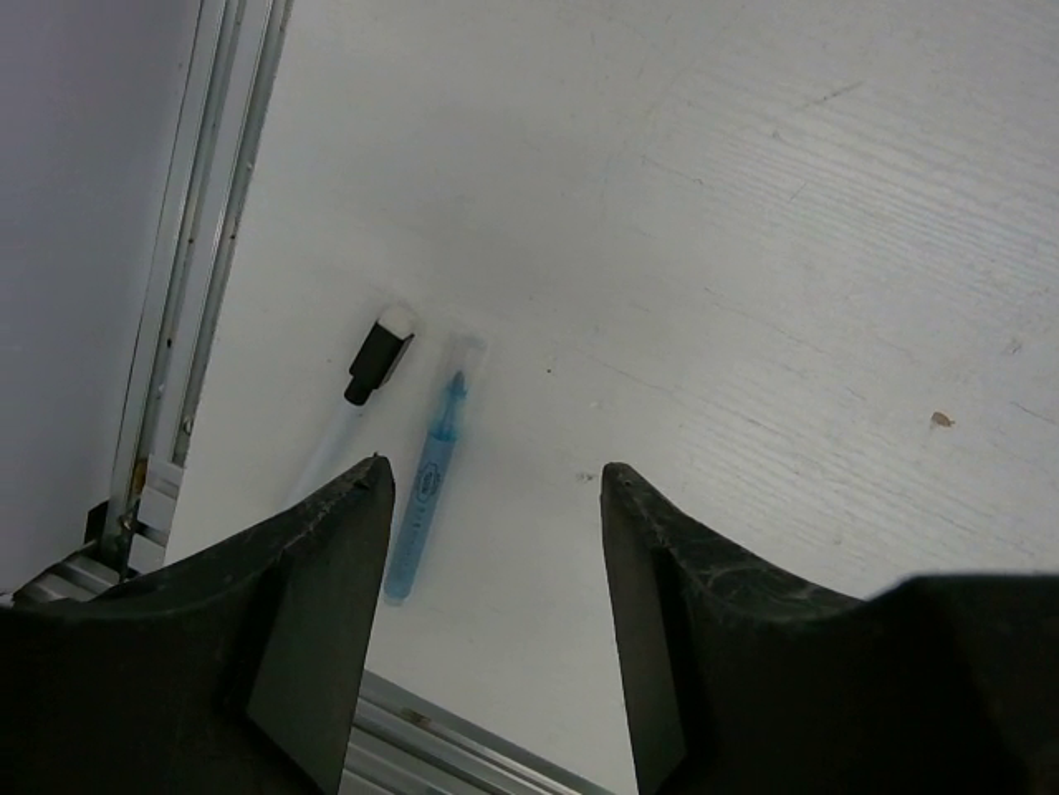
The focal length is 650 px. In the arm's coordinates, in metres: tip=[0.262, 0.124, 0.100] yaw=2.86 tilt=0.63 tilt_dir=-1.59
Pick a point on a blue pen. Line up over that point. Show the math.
Blue pen: at (427, 487)
Spot straight below the gripper: (550, 382)
Gap right in the image ≈ -0.046 m
Gap up in the image ≈ -0.041 m
Image right, in the arm's axes = (cos(yaw), sin(yaw)) = (cos(2.86), sin(2.86)) = (-0.961, 0.278)
Image up, in the arm's axes = (-sin(yaw), cos(yaw)) = (-0.278, -0.961)
Move = gap right · image right + gap up · image up = -0.046 · (-0.961, 0.278) + (-0.041) · (-0.278, -0.961) = (0.056, 0.027) m
Target = tip + move = (0.262, 0.124) + (0.056, 0.027) = (0.318, 0.151) m
Distance to move = √(0.056² + 0.027²) = 0.062 m
Lined up to begin with (within 0.02 m)? 0.062 ≥ 0.02, so no
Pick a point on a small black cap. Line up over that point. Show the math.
Small black cap: at (378, 355)
Spot straight below the gripper: (550, 382)
Gap right in the image ≈ -0.060 m
Gap up in the image ≈ 0.011 m
Image right, in the arm's axes = (cos(yaw), sin(yaw)) = (cos(2.86), sin(2.86)) = (-0.961, 0.278)
Image up, in the arm's axes = (-sin(yaw), cos(yaw)) = (-0.278, -0.961)
Move = gap right · image right + gap up · image up = -0.060 · (-0.961, 0.278) + 0.011 · (-0.278, -0.961) = (0.055, -0.027) m
Target = tip + move = (0.262, 0.124) + (0.055, -0.027) = (0.317, 0.097) m
Distance to move = √(0.055² + (-0.027)²) = 0.061 m
Lined up to begin with (within 0.02 m)? 0.061 ≥ 0.02, so no
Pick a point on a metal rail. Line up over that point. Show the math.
Metal rail: at (201, 249)
Spot straight below the gripper: (550, 382)
Gap right in the image ≈ -0.142 m
Gap up in the image ≈ 0.046 m
Image right, in the arm's axes = (cos(yaw), sin(yaw)) = (cos(2.86), sin(2.86)) = (-0.961, 0.278)
Image up, in the arm's axes = (-sin(yaw), cos(yaw)) = (-0.278, -0.961)
Move = gap right · image right + gap up · image up = -0.142 · (-0.961, 0.278) + 0.046 · (-0.278, -0.961) = (0.124, -0.084) m
Target = tip + move = (0.262, 0.124) + (0.124, -0.084) = (0.386, 0.040) m
Distance to move = √(0.124² + (-0.084)²) = 0.150 m
Lined up to begin with (within 0.02 m)? 0.150 ≥ 0.02, so no
